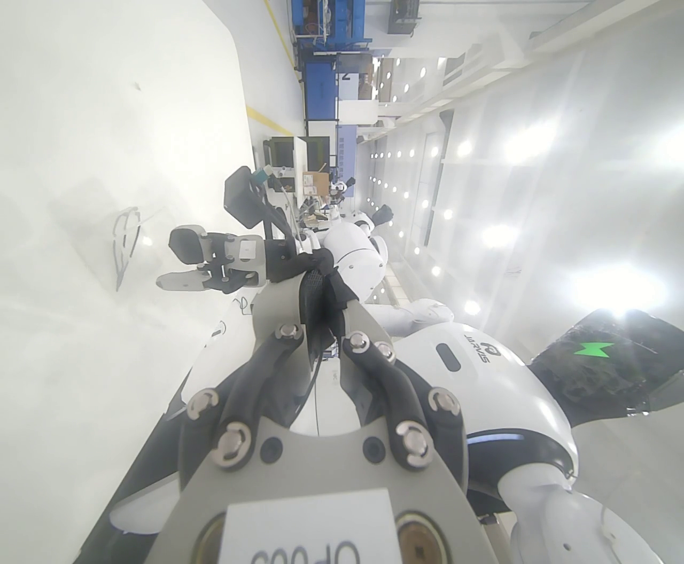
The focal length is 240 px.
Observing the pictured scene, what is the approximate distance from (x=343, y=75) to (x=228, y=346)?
603.0 centimetres

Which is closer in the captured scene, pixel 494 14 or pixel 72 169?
pixel 72 169

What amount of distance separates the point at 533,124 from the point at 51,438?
5588 mm

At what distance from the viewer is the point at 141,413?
315 mm

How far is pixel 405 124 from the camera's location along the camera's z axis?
6202 millimetres

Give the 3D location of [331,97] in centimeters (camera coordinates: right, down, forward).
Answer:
(4.6, -403.3, 526.1)

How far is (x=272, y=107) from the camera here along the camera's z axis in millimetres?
3388

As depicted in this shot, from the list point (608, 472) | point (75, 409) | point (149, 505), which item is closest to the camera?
point (75, 409)

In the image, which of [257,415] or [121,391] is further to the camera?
[121,391]

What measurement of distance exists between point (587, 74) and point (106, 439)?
543.3 centimetres

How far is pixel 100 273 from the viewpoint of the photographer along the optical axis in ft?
0.857

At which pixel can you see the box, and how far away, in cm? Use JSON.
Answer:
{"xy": [106, 235], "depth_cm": 26.9}

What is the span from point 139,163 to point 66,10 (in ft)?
0.453

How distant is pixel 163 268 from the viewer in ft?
1.185

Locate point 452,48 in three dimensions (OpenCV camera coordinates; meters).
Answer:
(2.131, -3.994, 4.113)

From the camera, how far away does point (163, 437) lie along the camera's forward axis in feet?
1.964

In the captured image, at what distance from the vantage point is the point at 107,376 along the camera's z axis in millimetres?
268

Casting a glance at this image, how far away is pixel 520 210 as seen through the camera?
3.993m
